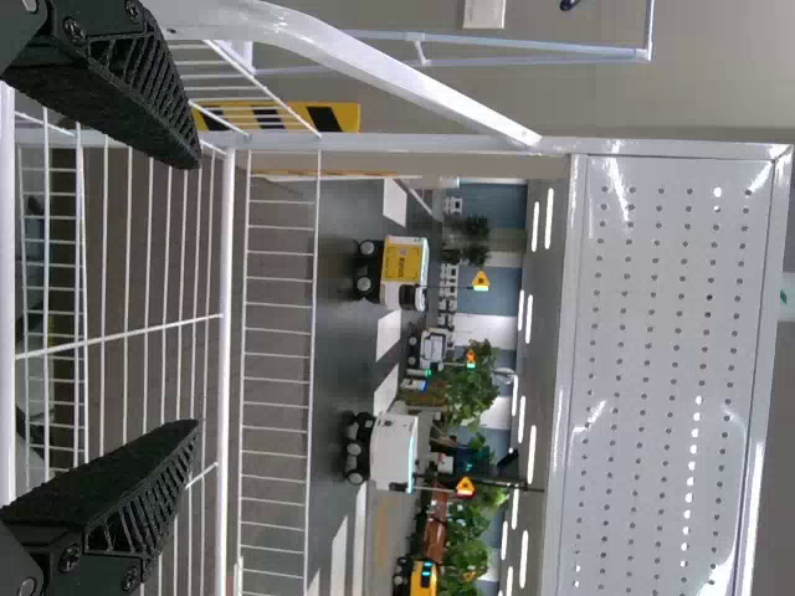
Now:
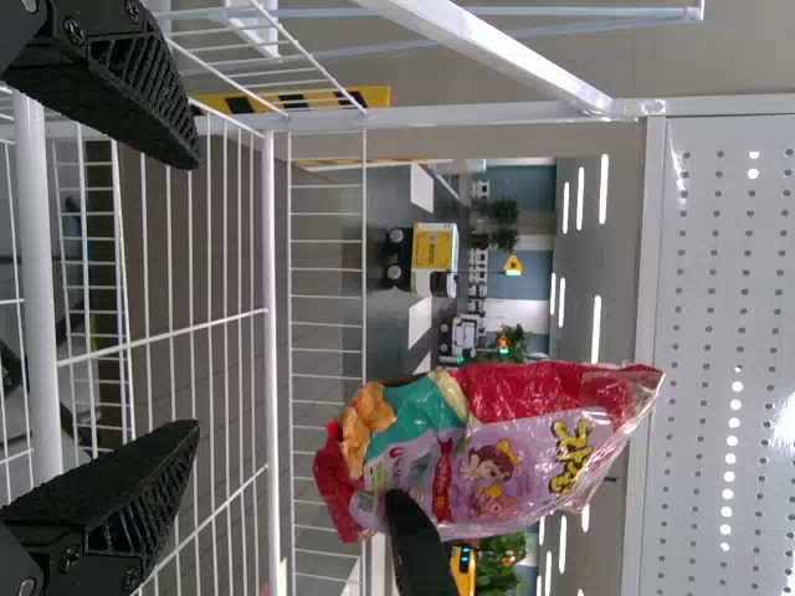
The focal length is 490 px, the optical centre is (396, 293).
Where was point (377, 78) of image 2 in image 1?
[346, 95]
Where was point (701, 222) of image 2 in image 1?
[616, 250]
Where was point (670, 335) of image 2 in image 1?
[588, 350]
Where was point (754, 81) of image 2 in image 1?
[698, 119]
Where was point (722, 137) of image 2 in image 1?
[634, 175]
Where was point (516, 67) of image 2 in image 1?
[445, 108]
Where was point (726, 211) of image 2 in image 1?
[638, 241]
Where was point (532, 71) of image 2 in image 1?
[460, 112]
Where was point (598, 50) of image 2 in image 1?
[558, 81]
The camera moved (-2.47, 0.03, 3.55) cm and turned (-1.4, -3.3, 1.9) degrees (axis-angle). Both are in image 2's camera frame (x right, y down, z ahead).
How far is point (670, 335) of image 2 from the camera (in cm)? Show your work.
Same point in image 1: (588, 350)
Lens distortion: small
Without the rotation = (588, 350) rotated by (1.4, 3.3, -1.9) degrees = (622, 332)
Parallax in x = 622 - 670 = -48 px
Pixels from centre = 622 - 396 = 226 px
Depth = (focal length · move right - pixels from centre · move ahead) / parallax = (490 · (-2.47) - 226 · 3.55) / (-48) = (-1210.3 - 802.3) / (-48) = -2012.6 / (-48) = 41.9 cm
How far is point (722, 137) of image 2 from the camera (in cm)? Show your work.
Same point in image 1: (634, 175)
Lens distortion: small
Without the rotation = (634, 175) rotated by (1.4, 3.3, -1.9) degrees = (667, 150)
Parallax in x = 667 - 722 = -55 px
Pixels from centre = 667 - 396 = 271 px
Depth = (focal length · move right - pixels from centre · move ahead) / parallax = (490 · (-2.47) - 271 · 3.55) / (-55) = (-1210.3 - 962.05) / (-55) = -2172.35 / (-55) = 39.5 cm
